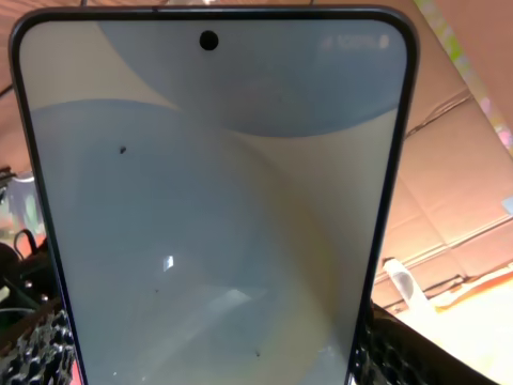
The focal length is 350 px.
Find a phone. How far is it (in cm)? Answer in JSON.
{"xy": [211, 214], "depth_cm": 7.8}
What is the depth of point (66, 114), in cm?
7.1
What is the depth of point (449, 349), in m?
0.960
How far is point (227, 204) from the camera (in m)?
0.077
